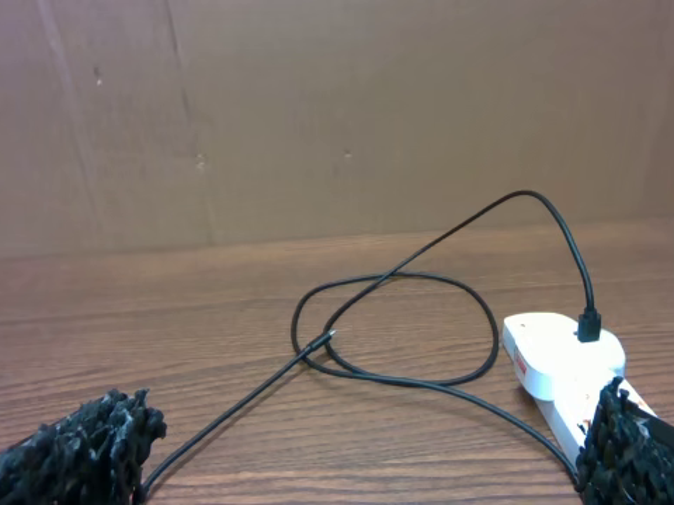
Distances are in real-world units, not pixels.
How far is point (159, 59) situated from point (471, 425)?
0.521m

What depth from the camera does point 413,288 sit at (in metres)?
0.490

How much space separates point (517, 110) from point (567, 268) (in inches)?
8.40

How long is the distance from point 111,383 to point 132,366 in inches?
0.91

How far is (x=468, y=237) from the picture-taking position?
59.4cm

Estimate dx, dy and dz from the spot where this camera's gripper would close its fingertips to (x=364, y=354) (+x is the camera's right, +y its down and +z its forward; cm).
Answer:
(1.8, 5.5, 30.4)

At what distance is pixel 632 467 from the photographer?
76 mm

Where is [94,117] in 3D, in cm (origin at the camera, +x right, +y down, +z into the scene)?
(-29.7, -16.7, 58.2)

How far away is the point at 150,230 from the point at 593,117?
1.996 ft

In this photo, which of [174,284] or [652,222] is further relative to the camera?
[652,222]

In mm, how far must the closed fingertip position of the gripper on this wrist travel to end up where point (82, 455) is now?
52

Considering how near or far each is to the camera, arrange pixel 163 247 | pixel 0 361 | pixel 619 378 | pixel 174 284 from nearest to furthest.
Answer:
pixel 619 378 → pixel 0 361 → pixel 174 284 → pixel 163 247

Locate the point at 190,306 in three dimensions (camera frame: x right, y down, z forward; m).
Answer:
(-0.155, 0.058, 0.500)

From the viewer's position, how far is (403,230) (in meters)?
0.634

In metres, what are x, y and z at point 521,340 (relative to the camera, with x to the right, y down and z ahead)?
(0.129, 0.061, 0.309)

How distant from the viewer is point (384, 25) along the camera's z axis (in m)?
0.529

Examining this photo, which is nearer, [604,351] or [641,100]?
[604,351]

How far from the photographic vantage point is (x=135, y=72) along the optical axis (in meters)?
0.559

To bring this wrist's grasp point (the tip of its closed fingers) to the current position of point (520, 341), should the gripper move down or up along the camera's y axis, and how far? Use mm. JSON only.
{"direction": "down", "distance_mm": 28}

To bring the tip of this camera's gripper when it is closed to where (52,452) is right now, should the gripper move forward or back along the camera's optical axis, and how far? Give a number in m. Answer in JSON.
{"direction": "back", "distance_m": 0.023}

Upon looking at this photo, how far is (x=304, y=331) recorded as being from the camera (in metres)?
0.438

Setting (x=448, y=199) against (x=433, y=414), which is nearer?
(x=433, y=414)

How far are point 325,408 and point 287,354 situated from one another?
79mm

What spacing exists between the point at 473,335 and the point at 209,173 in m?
0.396

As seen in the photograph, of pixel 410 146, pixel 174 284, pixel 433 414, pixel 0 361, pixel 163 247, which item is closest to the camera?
pixel 433 414

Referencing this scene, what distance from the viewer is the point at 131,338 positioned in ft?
1.492

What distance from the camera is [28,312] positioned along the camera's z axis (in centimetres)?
52.0
